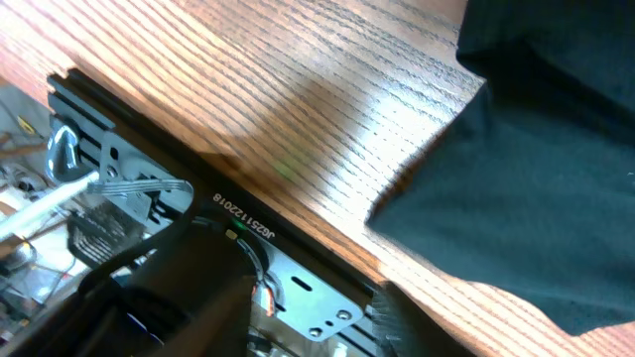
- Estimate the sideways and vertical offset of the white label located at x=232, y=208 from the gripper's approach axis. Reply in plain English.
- Move the gripper 5.3cm left and 3.2cm down.
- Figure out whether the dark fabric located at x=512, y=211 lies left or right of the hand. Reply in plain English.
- I'd say right.
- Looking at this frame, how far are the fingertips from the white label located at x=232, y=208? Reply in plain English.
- 11.8cm away.
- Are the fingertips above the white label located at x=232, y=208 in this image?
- No.
